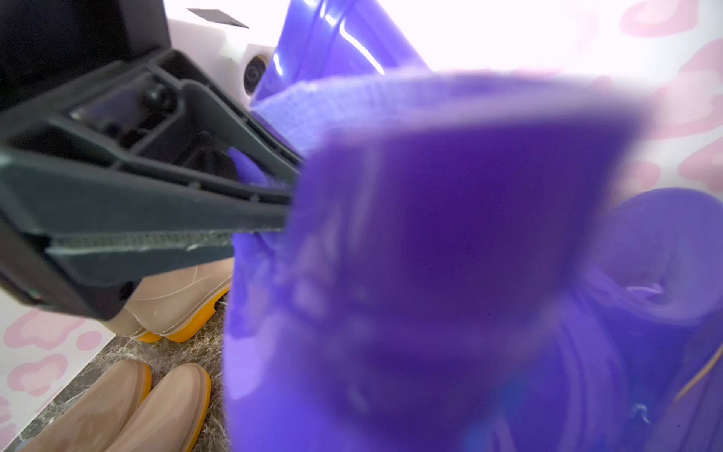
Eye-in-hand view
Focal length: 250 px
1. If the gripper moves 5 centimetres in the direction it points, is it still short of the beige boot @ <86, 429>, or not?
yes
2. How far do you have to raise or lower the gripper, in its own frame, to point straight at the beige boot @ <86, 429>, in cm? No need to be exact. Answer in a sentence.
Nudge it 24 centimetres down.
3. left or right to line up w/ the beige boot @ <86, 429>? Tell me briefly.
Left, I think.
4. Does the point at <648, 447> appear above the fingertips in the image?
No.
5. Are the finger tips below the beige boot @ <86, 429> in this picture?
No.
